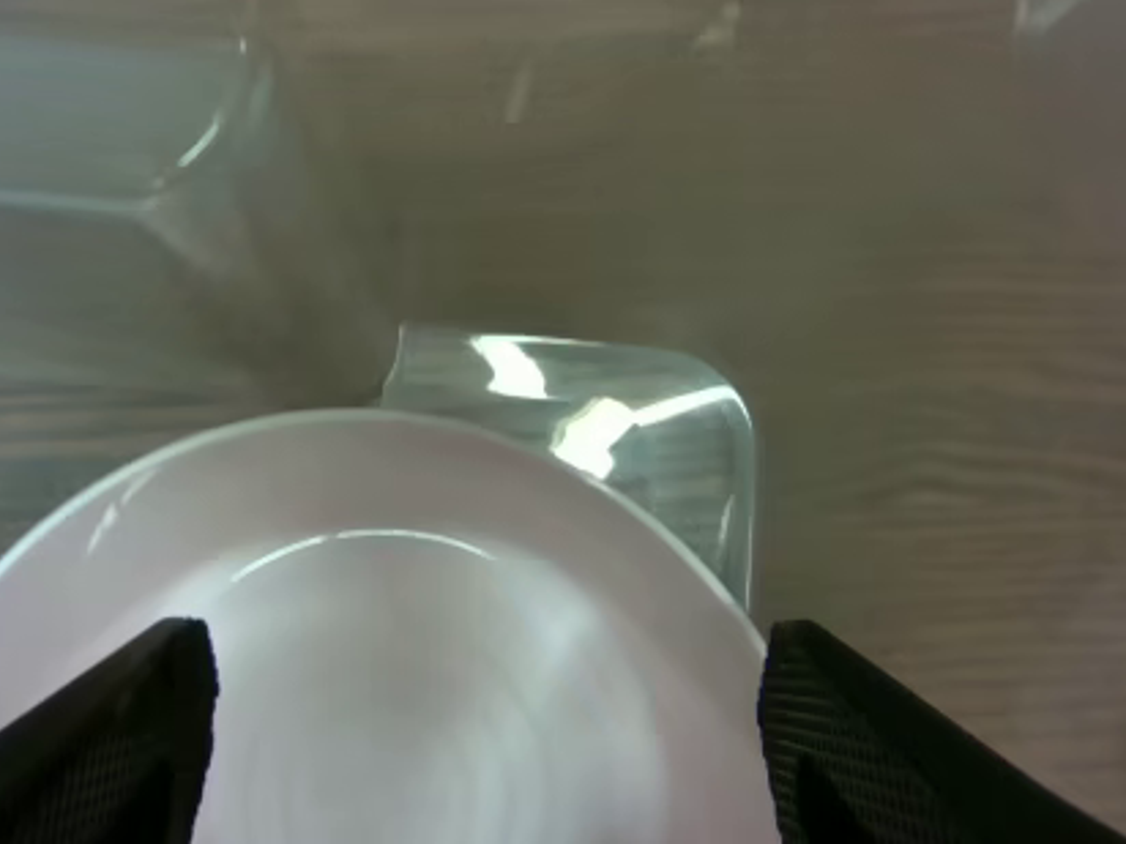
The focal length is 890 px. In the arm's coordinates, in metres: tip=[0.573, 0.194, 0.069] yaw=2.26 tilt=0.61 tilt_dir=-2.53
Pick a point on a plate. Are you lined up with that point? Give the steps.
Plate: pixel (367, 566)
Going straight down, the gripper lands at: (457, 621)
Error right in the picture ≈ -0.014 m
Error up in the picture ≈ 0.009 m
Picture right, in the arm's axes = (cos(yaw), sin(yaw)) = (cos(2.26), sin(2.26)) = (-0.636, 0.772)
Picture up, in the arm's axes = (-sin(yaw), cos(yaw)) = (-0.772, -0.636)
Move = error right * picture right + error up * picture up = -0.014 * (-0.636, 0.772) + 0.009 * (-0.772, -0.636) = (0.002, -0.017) m
Target = tip + move = (0.573, 0.194) + (0.002, -0.017) = (0.575, 0.177) m
Distance to move = sqrt(0.002^2 + (-0.017)^2) = 0.017 m
Lined up (within 0.02 m)? 0.017 < 0.02, so yes
